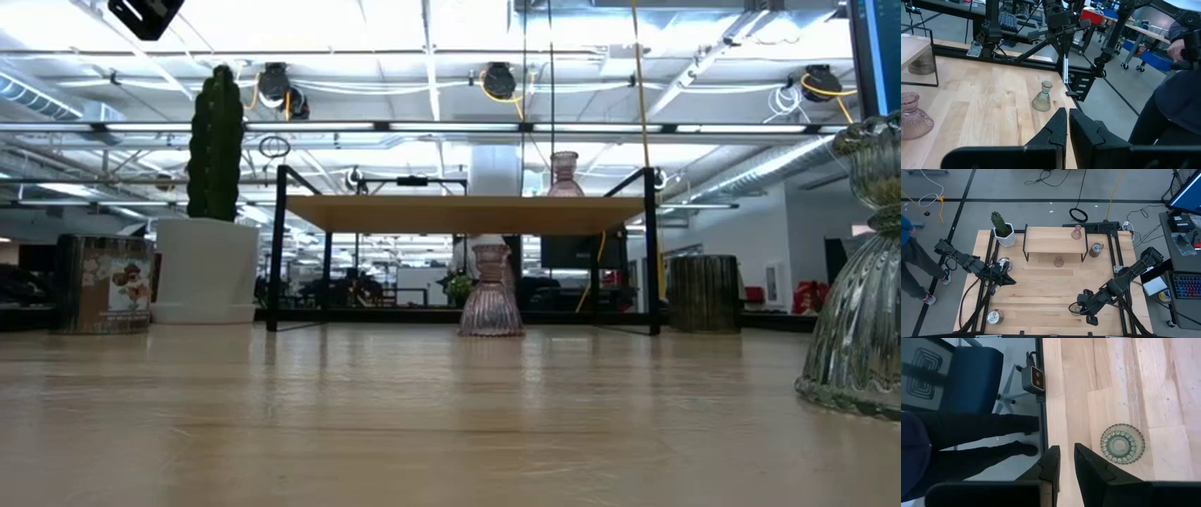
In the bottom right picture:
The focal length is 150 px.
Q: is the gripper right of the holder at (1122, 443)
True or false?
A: False.
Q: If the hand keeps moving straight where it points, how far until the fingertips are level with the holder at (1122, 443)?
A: 6.6 cm.
